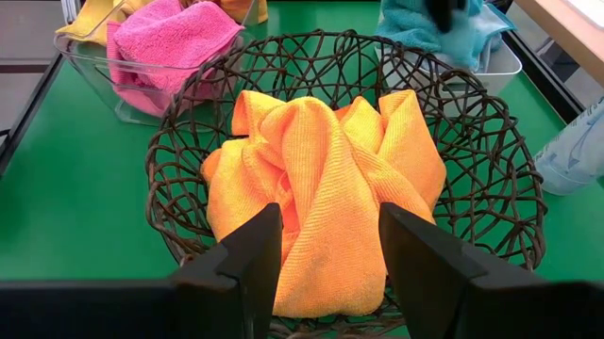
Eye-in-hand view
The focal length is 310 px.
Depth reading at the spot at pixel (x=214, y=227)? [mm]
I'd say 252 millimetres.

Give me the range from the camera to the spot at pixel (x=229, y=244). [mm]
The spot at pixel (x=229, y=244) sits about 73 millimetres away.

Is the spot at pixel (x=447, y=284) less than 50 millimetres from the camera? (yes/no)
No

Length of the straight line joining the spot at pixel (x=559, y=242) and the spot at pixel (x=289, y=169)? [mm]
It comes to 325 millimetres.

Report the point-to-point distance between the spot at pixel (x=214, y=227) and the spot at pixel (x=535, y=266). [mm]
That's roughly 229 millimetres.

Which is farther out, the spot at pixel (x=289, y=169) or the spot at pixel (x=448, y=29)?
The spot at pixel (x=448, y=29), by depth.

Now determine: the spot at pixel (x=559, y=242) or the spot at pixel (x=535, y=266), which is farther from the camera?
The spot at pixel (x=559, y=242) is the farther one.

